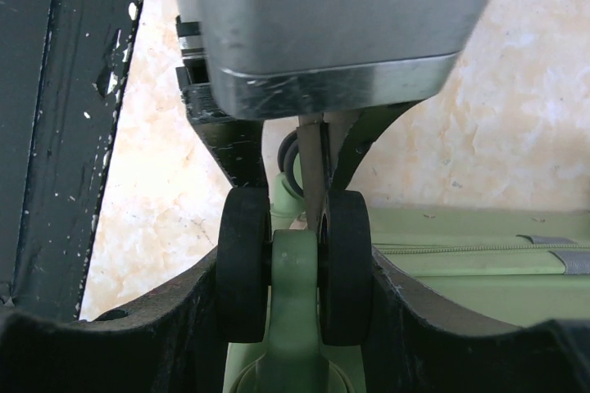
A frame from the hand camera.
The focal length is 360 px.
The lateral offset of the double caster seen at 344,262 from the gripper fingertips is 1.5 centimeters to the right.
